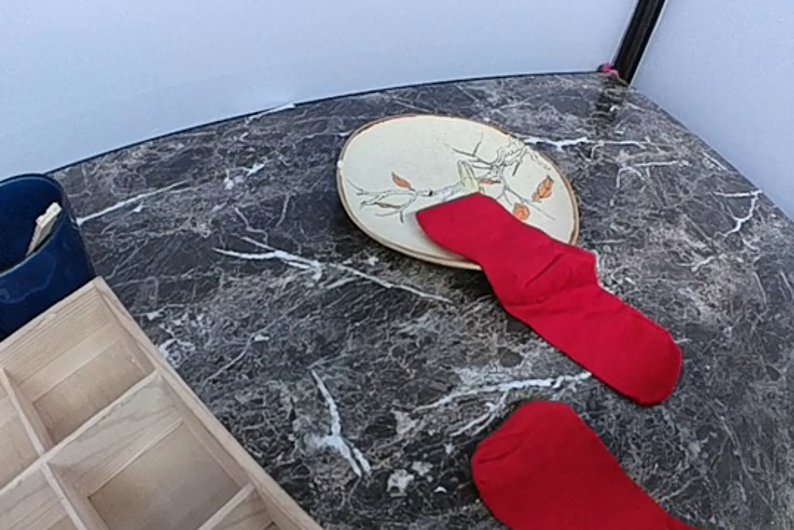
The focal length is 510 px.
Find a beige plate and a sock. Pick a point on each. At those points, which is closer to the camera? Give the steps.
Beige plate: at (403, 164), depth ~ 41.7 cm
Sock: at (543, 279), depth ~ 33.5 cm
Compare the depths: 33.5 < 41.7
Closer: sock
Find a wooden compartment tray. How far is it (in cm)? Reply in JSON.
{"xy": [95, 476], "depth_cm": 21.9}
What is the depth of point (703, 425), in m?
0.310
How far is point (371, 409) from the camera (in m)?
0.287
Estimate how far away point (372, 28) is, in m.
0.488
